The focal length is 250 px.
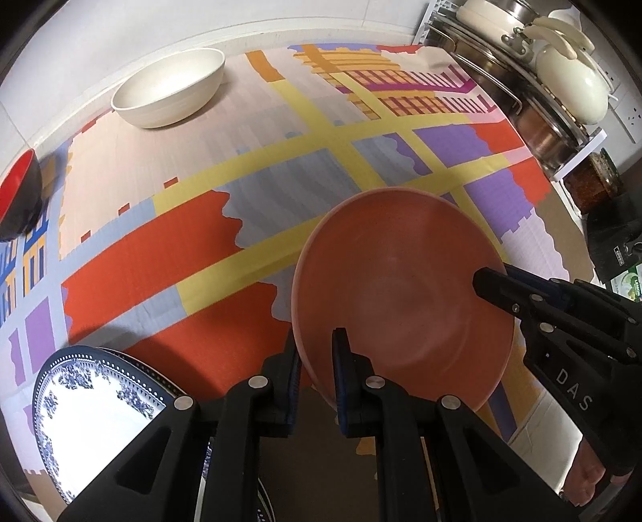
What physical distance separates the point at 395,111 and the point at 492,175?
5.32 inches

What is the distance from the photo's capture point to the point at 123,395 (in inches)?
3.73

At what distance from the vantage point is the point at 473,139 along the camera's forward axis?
238mm

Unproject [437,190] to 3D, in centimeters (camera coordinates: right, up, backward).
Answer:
(10.7, 7.4, -19.4)

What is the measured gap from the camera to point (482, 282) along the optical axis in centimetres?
11.5

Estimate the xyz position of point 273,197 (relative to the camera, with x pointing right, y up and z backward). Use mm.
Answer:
(-32, 54, -169)

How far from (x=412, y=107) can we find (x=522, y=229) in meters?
0.194

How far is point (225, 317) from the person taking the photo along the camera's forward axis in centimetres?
13.9

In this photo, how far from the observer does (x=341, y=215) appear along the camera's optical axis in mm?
116

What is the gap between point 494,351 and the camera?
0.105m

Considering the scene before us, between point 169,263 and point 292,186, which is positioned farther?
point 292,186

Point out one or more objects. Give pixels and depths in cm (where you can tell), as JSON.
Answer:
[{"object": "red-and-black bowl", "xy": [17, 200]}, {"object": "terracotta plate", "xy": [401, 289], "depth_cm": 14.2}, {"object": "cream bowl", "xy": [168, 90], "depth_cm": 19.1}, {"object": "blue-and-white plate", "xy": [92, 406]}]

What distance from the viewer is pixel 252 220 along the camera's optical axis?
161mm

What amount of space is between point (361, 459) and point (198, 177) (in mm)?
231

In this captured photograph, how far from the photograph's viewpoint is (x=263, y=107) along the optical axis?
0.201 meters

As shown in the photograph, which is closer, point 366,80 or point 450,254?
point 450,254

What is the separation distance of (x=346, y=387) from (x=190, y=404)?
5.0 centimetres

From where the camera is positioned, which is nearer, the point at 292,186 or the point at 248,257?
the point at 248,257
